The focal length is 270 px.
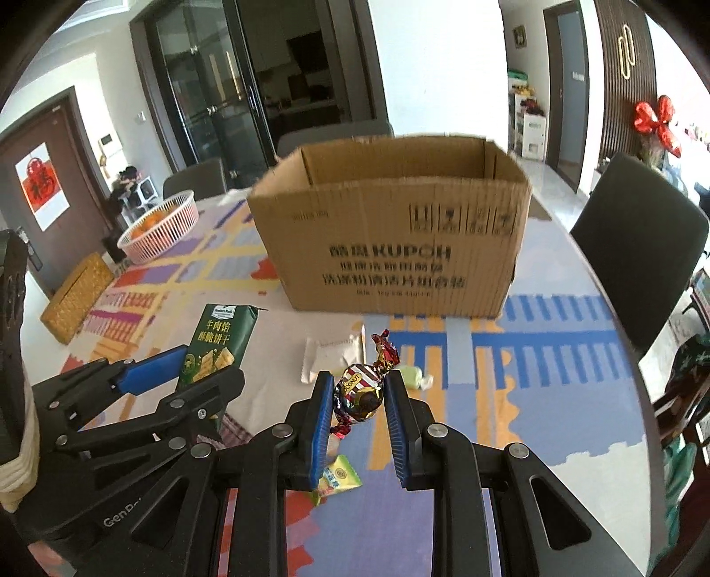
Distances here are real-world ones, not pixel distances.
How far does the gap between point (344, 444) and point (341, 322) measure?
0.440 feet

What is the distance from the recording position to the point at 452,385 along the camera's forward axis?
22.7cm

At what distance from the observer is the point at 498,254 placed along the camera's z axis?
0.666 ft

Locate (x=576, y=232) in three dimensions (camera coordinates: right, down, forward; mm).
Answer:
(638, -216, 595)

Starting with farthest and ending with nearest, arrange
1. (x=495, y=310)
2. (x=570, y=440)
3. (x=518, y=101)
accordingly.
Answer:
(x=518, y=101)
(x=495, y=310)
(x=570, y=440)

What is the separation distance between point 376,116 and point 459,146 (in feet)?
3.747

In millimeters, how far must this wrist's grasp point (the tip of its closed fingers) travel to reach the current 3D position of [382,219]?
127

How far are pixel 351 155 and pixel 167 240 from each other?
0.508 meters

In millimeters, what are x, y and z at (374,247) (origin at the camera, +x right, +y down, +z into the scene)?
(13, -48, 225)

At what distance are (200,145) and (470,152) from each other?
78.76 inches

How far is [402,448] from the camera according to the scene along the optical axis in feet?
0.234

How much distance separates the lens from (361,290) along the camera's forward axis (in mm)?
269

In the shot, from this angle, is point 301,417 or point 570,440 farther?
point 570,440

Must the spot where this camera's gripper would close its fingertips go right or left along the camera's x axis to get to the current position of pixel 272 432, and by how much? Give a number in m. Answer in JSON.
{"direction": "left", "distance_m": 0.028}

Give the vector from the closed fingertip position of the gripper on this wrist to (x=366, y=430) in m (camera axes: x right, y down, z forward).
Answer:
(0.005, 0.068, 0.084)

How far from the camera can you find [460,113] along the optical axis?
1.016m

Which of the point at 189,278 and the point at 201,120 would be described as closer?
the point at 189,278

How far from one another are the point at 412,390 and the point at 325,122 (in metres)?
3.534

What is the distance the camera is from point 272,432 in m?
0.075

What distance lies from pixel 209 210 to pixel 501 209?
746 millimetres

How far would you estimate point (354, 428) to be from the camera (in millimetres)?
216

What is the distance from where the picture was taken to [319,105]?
266.4 centimetres

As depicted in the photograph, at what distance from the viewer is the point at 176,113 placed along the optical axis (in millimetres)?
1233

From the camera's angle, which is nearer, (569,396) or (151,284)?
(569,396)

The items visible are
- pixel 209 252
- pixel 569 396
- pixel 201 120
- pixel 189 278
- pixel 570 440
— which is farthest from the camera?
pixel 201 120

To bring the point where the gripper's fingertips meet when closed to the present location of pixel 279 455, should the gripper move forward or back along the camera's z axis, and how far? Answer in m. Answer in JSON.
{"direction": "back", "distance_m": 0.062}

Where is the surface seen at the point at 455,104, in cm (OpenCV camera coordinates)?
(45.7, -96.0, 98.9)
